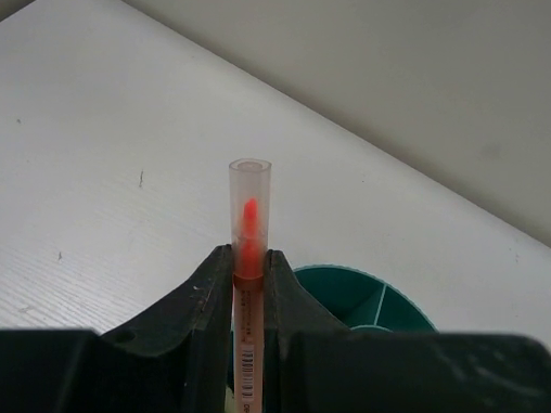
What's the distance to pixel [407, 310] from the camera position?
26.3 centimeters
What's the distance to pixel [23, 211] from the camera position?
29.9 centimeters
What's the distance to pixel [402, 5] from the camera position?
37.2 centimeters
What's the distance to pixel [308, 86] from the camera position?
45.9 centimeters
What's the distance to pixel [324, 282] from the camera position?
26.2 centimeters
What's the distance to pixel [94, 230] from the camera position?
31.0 centimeters
